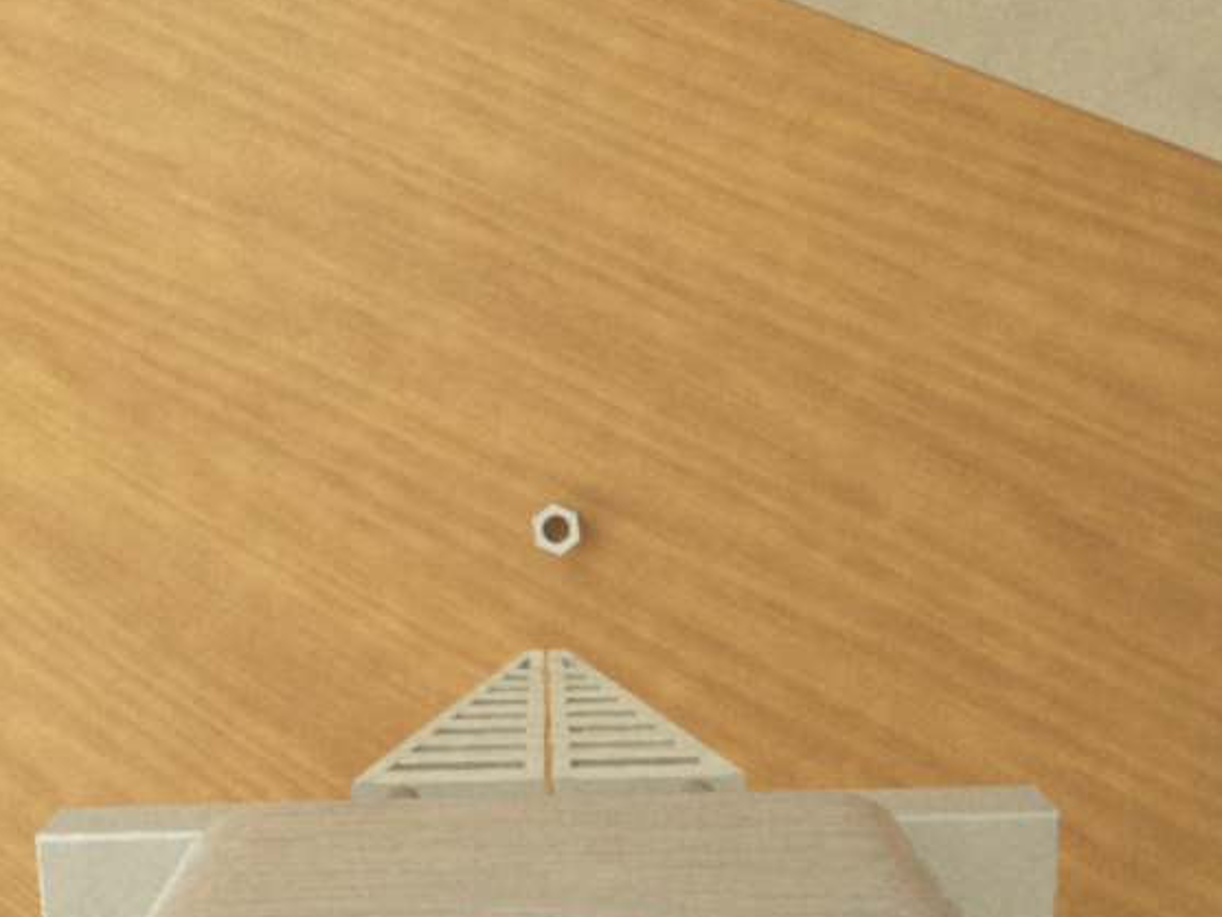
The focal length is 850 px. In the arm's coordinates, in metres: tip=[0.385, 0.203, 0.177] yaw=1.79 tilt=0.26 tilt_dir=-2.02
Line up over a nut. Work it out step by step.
Nut: at (547, 538)
Where the gripper would land: (613, 569)
Gap right in the picture ≈ -0.018 m
Gap up in the picture ≈ 0.009 m
Picture right, in the arm's axes = (cos(yaw), sin(yaw)) = (cos(1.79), sin(1.79)) = (-0.217, 0.976)
Picture up, in the arm's axes = (-sin(yaw), cos(yaw)) = (-0.976, -0.217)
Move = gap right × picture right + gap up × picture up = -0.018 × (-0.217, 0.976) + 0.009 × (-0.976, -0.217) = (-0.005, -0.020) m
Goal = tip + move = (0.385, 0.203) + (-0.005, -0.020) = (0.380, 0.183) m
Length of the move = √((-0.005)² + (-0.020)²) = 0.021 m
Lined up to begin with (within 0.02 m)? 0.021 ≥ 0.02, so no
